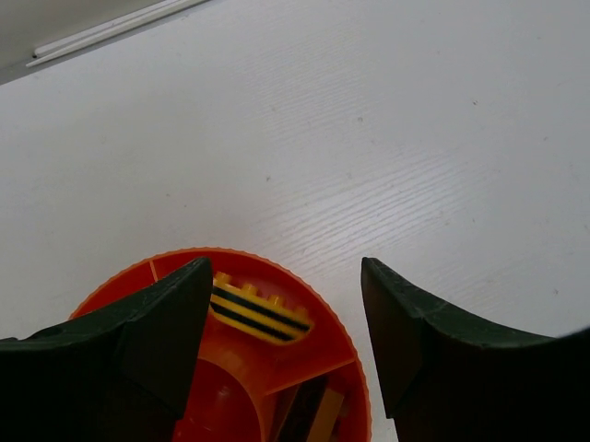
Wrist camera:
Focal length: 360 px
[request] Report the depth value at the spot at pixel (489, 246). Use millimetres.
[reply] roughly 261 millimetres
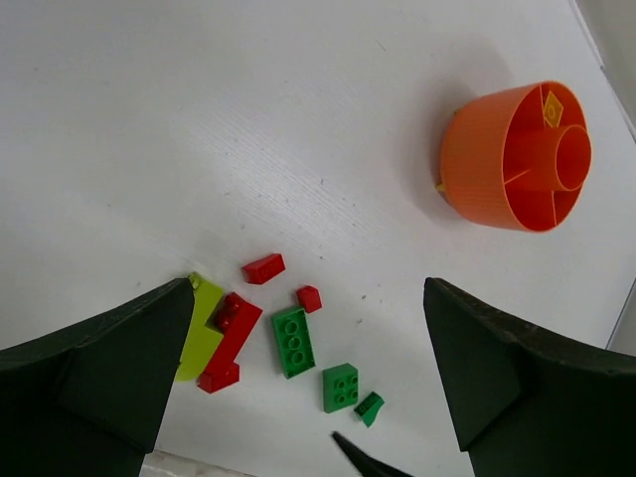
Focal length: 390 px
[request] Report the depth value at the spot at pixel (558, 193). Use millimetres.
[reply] roughly 432 millimetres
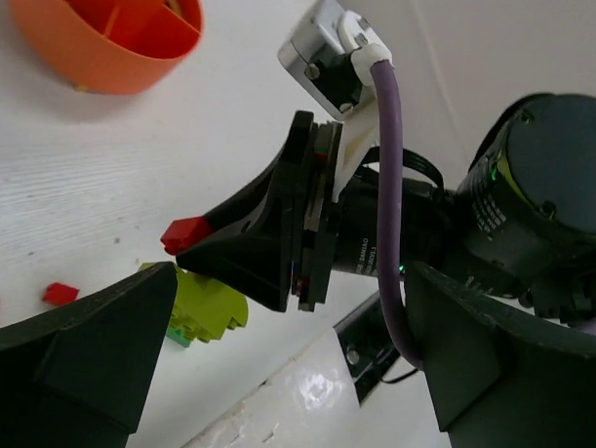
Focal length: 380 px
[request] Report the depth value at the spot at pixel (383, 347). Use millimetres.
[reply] roughly 639 millimetres
